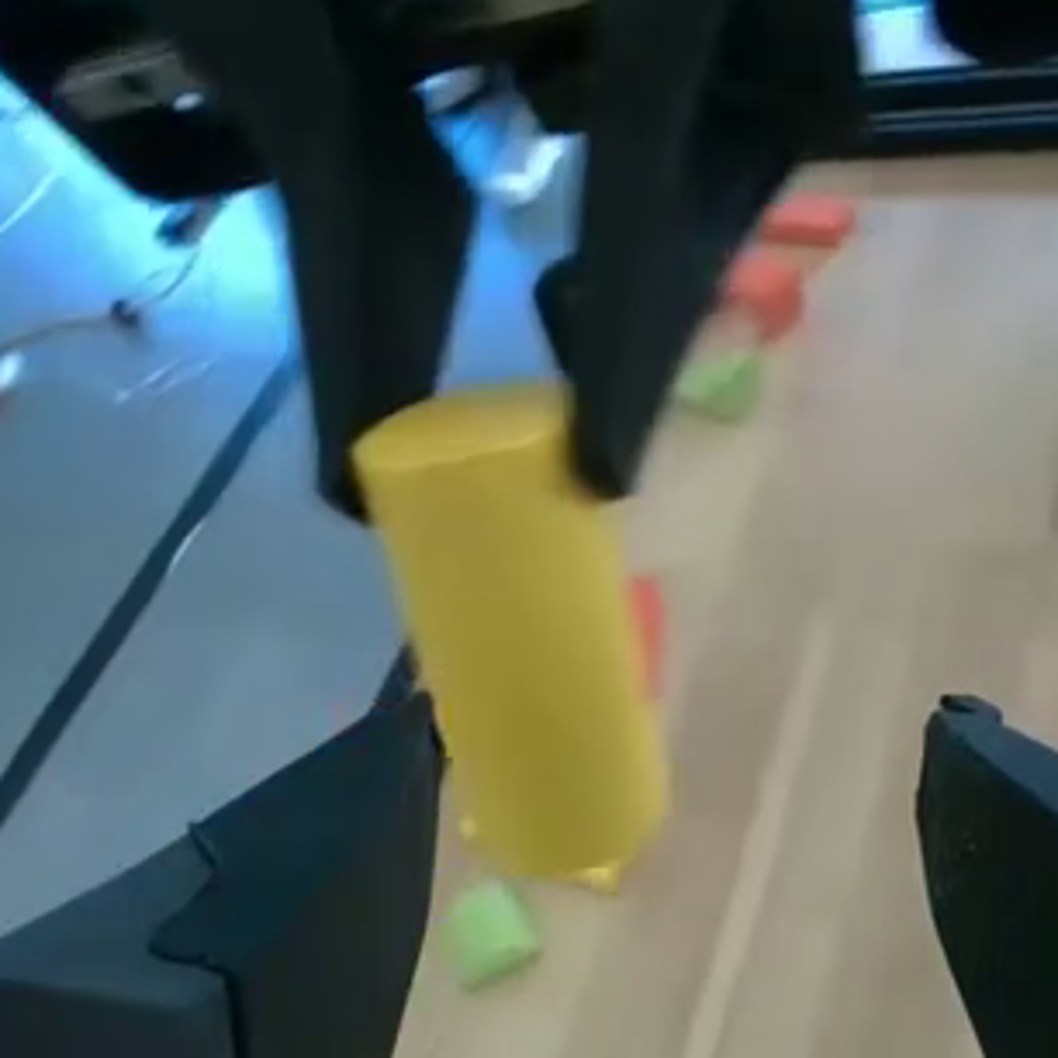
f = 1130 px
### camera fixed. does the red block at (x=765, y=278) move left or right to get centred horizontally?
left

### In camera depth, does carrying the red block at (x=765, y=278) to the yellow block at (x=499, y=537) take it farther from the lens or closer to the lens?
closer

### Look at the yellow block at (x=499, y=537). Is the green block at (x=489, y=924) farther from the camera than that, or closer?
farther

